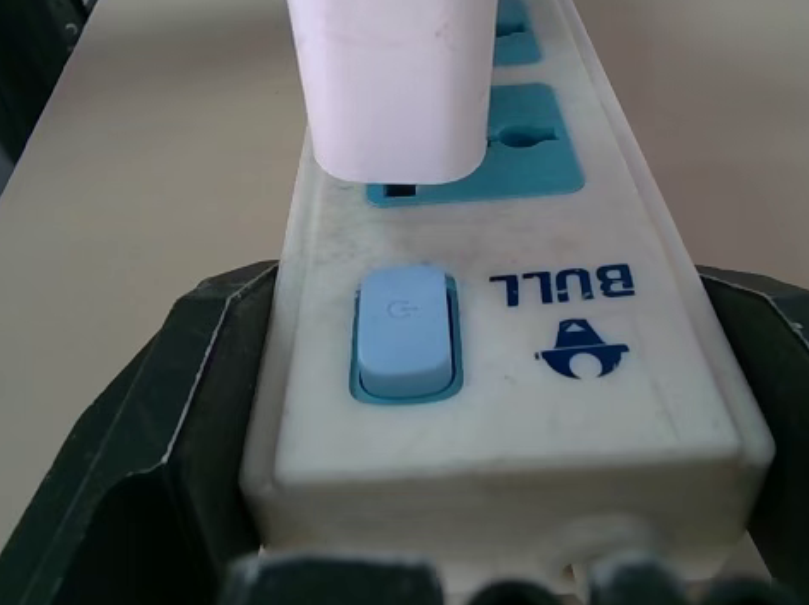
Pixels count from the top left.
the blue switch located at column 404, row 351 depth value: 7.6 centimeters
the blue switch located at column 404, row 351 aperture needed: 1.1 centimeters
